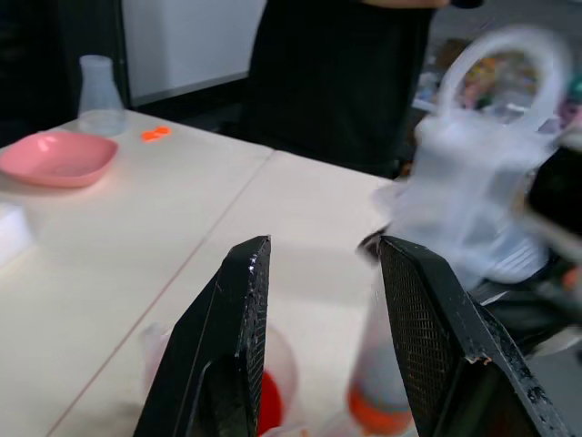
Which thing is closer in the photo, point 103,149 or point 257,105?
point 103,149

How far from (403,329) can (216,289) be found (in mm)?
43

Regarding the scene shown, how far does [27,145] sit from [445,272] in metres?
0.645

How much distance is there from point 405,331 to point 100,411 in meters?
0.300

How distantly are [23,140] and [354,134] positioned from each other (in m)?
0.625

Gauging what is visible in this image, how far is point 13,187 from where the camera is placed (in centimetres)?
49.4

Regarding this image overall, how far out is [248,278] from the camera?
2.93 inches

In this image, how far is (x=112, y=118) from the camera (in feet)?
2.177

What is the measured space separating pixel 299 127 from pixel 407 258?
0.773m

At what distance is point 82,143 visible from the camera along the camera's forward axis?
1.907 ft

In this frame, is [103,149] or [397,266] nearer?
[397,266]

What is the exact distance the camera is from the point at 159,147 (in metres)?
0.669

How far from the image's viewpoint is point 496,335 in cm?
6.3

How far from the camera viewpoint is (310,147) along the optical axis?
827 mm

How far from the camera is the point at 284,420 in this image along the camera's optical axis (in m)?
0.295

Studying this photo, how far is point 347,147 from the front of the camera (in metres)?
0.830

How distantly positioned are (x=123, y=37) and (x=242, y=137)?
0.432 metres

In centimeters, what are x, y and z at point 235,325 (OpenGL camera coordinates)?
(-0.9, -1.9, -6.4)

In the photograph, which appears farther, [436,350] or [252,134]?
[252,134]

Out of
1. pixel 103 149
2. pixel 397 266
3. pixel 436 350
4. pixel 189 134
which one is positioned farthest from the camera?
pixel 189 134

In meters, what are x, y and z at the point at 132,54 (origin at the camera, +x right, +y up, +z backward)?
(-0.427, 0.454, -0.978)

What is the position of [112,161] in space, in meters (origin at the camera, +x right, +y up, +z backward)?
(-0.270, 0.089, -0.550)

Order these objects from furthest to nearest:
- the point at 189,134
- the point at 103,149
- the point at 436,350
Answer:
the point at 189,134 → the point at 103,149 → the point at 436,350
